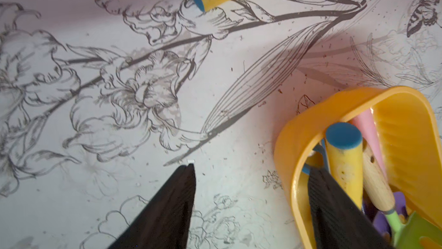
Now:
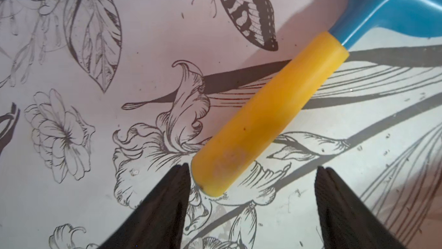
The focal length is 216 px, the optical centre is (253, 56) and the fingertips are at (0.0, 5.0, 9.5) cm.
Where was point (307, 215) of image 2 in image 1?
[241, 52]
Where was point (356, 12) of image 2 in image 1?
out of view
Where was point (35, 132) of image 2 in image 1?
out of view
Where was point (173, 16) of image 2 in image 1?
out of view
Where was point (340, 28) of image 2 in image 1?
out of view
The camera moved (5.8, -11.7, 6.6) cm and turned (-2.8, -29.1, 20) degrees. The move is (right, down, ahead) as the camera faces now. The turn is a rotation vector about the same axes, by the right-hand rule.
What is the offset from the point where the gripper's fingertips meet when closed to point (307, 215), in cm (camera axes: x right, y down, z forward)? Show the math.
Match in image 1: (241, 52)
Lens distortion: small
With the camera's turn undone = (241, 52) rotated by (2.8, 29.1, -20) degrees = (353, 24)
Disparity in y = 24 - 215 = -191 px
Pixels from centre = 24 - 56 = -32 px
Depth = (focal length × move down - pixels from centre × move ahead) / disparity = (216 × (-11.7) - (-32) × 6.6) / (-191) = (-2527.2 - (-211.2)) / (-191) = -2316 / (-191) = 12.1 cm
Right of the camera ≈ 3.0 cm
Down from the camera ≈ 8.3 cm
Offset = (right, down, depth) - fingertips = (3.0, 8.3, 12.1) - (0.0, 5.0, 9.5) = (3.0, 3.3, 2.6) cm
Between the fingers? no
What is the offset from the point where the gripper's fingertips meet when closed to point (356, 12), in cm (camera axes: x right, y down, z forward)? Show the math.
Match in image 1: out of view, so can't triangulate
Depth ≈ 9.9 cm
Right of the camera = (x - centre x) × depth / focal length = (356 - 253) × 9.9 / 216 = 4.7 cm
Down from the camera = (y - centre y) × depth / focal length = (12 - 56) × 9.9 / 216 = -2.0 cm
Offset = (right, down, depth) - fingertips = (4.7, -2.0, 9.9) - (0.0, 5.0, 9.5) = (4.7, -7.0, 0.4) cm
Between the fingers? no
